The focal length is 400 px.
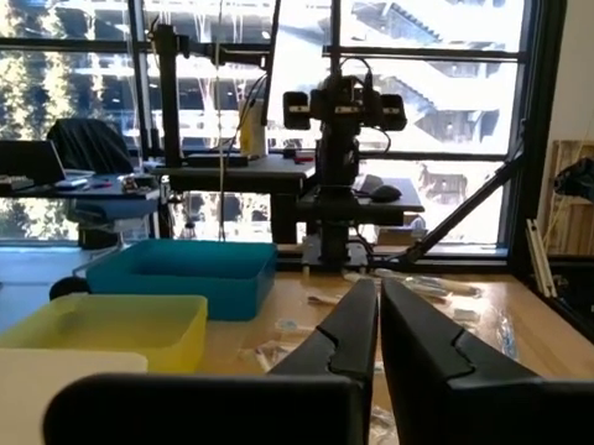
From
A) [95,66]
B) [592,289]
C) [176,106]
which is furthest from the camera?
[95,66]

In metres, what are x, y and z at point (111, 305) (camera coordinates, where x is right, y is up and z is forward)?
(-0.232, -0.106, 0.530)

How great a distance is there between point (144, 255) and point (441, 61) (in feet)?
9.168

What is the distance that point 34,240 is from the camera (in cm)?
354.2

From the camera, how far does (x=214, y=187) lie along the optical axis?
3.909 ft

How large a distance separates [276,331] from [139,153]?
300.2cm

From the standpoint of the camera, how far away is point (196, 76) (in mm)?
2913

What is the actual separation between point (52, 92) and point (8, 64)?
1.112 feet

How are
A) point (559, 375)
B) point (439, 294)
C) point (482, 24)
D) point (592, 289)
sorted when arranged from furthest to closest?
point (482, 24) > point (592, 289) > point (439, 294) > point (559, 375)

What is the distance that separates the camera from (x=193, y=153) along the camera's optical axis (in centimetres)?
134.0

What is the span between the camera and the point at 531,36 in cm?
65.0

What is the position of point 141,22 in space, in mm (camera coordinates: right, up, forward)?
(-1102, 1431, 2990)

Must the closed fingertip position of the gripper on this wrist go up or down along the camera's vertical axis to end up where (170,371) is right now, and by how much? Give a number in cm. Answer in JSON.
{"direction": "down", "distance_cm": 12.8}

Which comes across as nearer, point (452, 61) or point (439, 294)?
point (439, 294)

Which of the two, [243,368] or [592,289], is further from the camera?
[592,289]

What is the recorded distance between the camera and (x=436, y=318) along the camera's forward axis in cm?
7.7

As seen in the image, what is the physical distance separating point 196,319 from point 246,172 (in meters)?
0.749

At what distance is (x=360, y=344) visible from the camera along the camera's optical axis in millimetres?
68

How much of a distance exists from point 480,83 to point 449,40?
399mm

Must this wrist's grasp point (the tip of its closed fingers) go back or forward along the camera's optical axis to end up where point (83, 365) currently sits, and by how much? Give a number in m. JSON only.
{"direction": "forward", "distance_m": 0.258}

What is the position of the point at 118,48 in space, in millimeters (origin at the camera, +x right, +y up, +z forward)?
(-1287, 1261, 3046)

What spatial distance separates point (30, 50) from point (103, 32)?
54.7 centimetres

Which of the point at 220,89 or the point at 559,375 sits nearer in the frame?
the point at 559,375

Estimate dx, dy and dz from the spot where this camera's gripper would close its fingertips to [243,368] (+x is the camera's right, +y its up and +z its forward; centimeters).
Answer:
(-8.2, -15.0, 36.3)

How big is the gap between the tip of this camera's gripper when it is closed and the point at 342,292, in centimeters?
58.6

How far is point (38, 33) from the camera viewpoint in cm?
306.3

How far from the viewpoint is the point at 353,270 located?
2.498 feet
